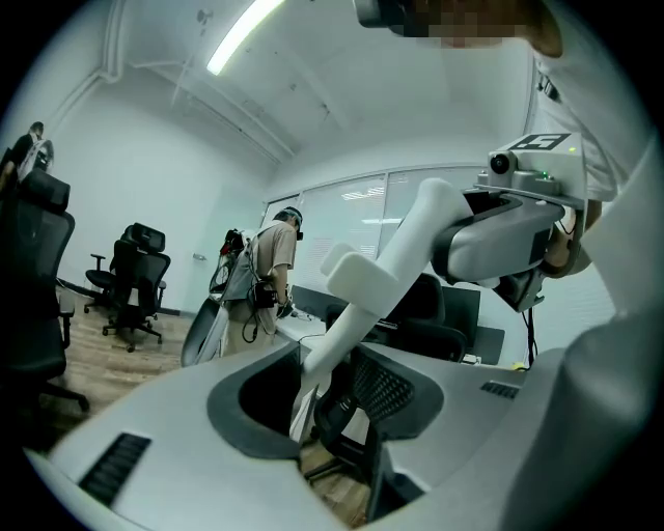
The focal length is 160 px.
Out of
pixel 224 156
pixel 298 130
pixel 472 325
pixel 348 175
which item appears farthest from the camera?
pixel 298 130

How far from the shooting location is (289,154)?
2788mm

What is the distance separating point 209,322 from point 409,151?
2.299 meters

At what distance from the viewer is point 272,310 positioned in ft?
2.772

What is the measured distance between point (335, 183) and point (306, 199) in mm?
482

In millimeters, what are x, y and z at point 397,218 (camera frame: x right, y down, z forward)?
(605, -439, 1308)

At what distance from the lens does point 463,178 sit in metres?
1.040

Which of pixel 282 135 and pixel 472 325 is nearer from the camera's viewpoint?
pixel 472 325

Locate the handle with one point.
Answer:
(358, 312)

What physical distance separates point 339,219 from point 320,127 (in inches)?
85.00

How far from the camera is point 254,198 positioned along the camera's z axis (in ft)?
8.806

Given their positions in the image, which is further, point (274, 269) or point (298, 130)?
point (298, 130)

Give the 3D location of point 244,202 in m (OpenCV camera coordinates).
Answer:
(-1.574, -1.181, 2.539)

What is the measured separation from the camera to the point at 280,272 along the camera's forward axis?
0.845 meters

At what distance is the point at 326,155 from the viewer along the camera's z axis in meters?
2.166

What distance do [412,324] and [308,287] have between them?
133.6 centimetres

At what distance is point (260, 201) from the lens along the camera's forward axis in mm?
2785

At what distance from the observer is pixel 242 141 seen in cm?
230.8
